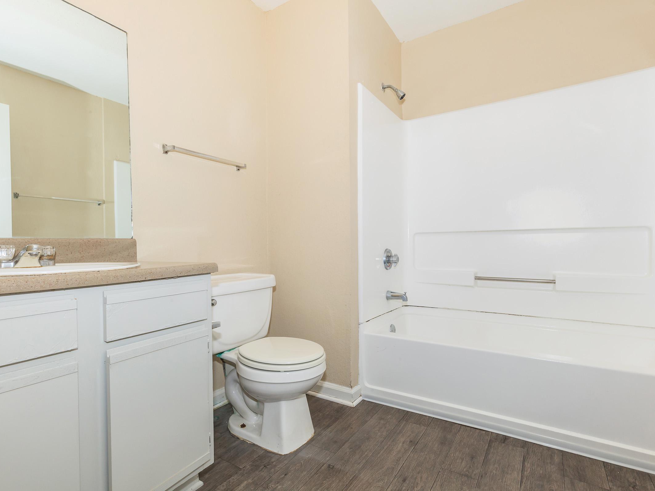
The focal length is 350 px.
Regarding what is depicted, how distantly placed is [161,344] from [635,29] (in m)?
2.91

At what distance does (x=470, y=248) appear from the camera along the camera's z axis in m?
2.40

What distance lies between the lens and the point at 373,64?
7.50 feet

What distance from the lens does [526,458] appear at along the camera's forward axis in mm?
1479

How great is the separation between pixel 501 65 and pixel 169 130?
2154 millimetres

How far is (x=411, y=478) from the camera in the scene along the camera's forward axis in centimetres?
138

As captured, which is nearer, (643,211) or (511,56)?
(643,211)

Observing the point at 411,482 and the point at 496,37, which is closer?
the point at 411,482

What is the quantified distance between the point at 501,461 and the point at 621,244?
1417mm

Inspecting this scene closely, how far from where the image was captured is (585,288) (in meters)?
2.03

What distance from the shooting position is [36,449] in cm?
88

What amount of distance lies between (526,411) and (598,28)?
2.24 meters

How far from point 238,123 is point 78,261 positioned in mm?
1185

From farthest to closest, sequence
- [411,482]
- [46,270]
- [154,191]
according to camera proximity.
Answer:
[154,191]
[411,482]
[46,270]

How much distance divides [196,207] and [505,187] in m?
1.93

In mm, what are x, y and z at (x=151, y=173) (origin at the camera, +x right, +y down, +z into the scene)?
(-833, -341, 1671)

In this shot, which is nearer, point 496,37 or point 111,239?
point 111,239

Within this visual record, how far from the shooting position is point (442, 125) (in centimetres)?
250

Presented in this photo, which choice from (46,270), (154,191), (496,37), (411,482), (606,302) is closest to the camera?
(46,270)

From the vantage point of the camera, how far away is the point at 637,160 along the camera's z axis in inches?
75.9

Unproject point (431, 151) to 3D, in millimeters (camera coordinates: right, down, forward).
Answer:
(769, -689, 2536)

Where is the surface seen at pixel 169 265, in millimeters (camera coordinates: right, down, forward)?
(-578, 74, 1288)

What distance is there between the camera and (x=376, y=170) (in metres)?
2.25
